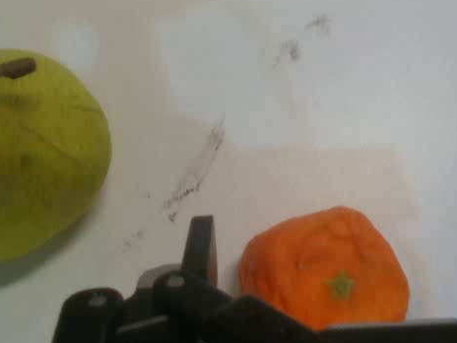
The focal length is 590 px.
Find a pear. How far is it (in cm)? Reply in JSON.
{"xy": [15, 139], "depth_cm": 19.0}
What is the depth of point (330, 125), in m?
0.267
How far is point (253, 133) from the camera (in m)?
0.265
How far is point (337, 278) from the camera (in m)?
0.193
